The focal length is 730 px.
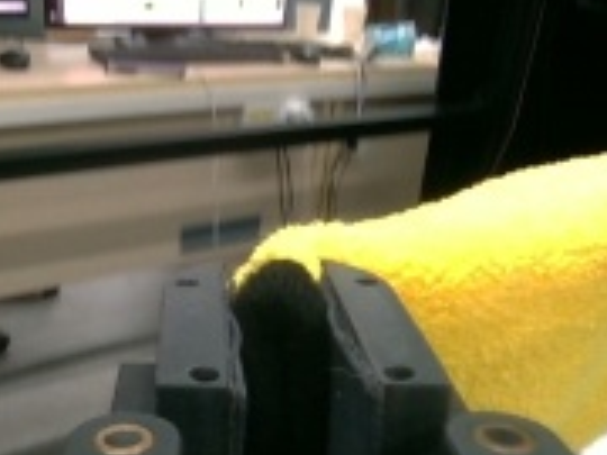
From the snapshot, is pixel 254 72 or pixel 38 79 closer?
pixel 38 79

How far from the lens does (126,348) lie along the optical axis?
72.71 inches

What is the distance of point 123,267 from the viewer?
1.550m

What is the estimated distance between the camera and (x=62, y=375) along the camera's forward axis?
1706mm

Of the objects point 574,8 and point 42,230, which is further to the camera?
point 574,8

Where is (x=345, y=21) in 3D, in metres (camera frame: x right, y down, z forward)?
(0.114, -0.603, 2.251)

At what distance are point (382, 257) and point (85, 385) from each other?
1692mm

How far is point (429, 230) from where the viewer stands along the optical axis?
0.129 metres

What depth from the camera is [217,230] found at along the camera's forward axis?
5.484 feet

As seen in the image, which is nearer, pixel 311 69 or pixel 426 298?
pixel 426 298

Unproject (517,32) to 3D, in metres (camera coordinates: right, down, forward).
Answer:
(0.403, -0.372, 1.512)

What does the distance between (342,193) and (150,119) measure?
54.9 centimetres

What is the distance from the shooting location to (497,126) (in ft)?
5.121

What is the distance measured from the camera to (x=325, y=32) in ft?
7.162

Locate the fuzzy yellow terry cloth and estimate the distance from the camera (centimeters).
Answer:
[524,284], 13.3 centimeters

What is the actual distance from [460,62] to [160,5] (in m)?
0.710

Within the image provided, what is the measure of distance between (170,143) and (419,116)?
55.1 cm

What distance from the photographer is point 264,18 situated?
75.49 inches
